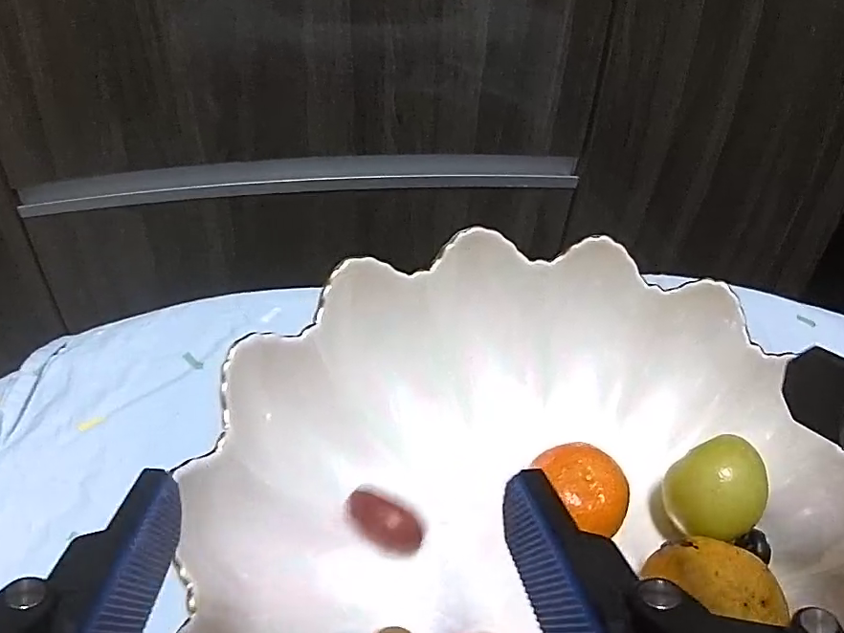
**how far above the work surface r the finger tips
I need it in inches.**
About 4.4 inches.

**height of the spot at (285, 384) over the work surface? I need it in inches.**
About 2.1 inches.

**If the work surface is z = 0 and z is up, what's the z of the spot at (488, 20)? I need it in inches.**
About 4.2 inches.

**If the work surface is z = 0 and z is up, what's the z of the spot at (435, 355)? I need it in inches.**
About 1.5 inches.

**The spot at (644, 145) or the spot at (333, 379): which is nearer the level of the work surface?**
The spot at (644, 145).

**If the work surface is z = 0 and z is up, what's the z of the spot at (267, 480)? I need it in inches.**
About 1.6 inches.

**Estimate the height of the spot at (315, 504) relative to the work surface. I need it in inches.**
About 0.9 inches.

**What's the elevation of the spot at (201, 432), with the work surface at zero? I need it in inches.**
About 0.0 inches.

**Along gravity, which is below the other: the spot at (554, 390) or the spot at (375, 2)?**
The spot at (554, 390).

